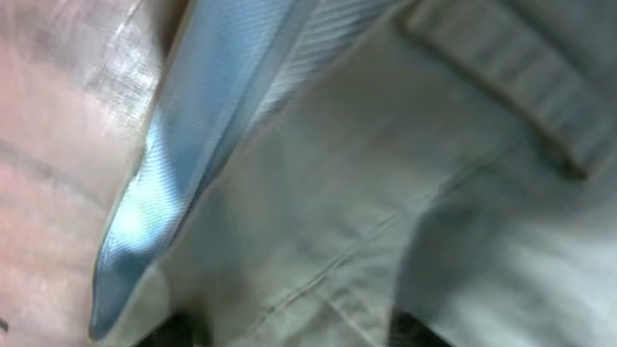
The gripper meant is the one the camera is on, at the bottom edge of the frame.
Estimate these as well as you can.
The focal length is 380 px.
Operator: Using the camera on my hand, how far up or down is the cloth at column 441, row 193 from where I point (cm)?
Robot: 3.4 centimetres up.
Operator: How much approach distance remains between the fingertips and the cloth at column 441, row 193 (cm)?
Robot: 1.0 centimetres.
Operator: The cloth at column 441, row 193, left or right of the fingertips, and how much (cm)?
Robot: 3.6 centimetres to the right.
